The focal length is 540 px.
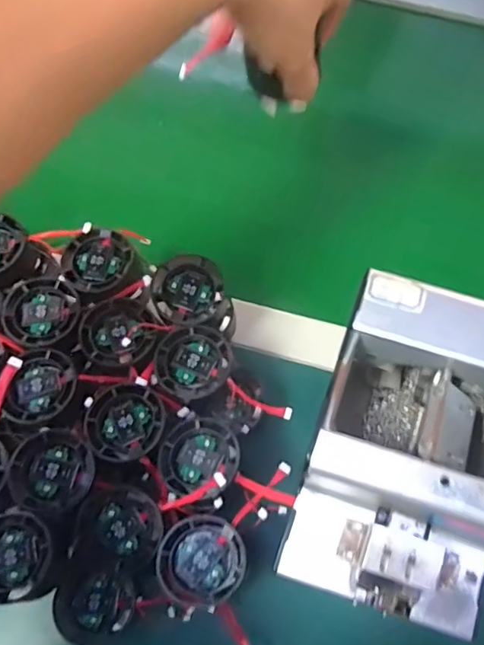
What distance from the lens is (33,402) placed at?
365 millimetres

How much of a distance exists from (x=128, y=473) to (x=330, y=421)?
16.5cm

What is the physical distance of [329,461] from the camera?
270mm

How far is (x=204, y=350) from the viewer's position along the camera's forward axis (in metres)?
0.377

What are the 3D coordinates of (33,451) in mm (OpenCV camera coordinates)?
(-133, 83, 351)

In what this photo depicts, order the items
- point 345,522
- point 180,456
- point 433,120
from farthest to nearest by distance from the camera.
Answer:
1. point 433,120
2. point 180,456
3. point 345,522

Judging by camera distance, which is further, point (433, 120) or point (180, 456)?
point (433, 120)

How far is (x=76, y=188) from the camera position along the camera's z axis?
0.639 m

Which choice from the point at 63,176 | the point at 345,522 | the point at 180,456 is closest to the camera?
the point at 345,522

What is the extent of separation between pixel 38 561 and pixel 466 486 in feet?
0.830

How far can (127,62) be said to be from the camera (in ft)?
0.846

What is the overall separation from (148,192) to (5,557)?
0.472 m

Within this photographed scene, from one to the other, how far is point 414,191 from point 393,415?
1.457 ft

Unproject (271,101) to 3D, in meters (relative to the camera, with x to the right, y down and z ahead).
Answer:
(0.023, -0.160, 0.410)

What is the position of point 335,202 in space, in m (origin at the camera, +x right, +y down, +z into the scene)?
(0.132, -0.163, 0.750)

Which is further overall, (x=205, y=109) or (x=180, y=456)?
(x=205, y=109)

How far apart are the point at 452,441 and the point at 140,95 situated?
52.4 centimetres

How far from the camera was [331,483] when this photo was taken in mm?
321

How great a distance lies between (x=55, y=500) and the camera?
0.343 metres

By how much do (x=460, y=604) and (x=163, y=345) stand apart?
25.0cm

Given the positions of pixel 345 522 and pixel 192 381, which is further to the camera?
pixel 192 381

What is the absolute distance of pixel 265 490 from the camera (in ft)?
1.103

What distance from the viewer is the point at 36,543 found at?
0.327 meters
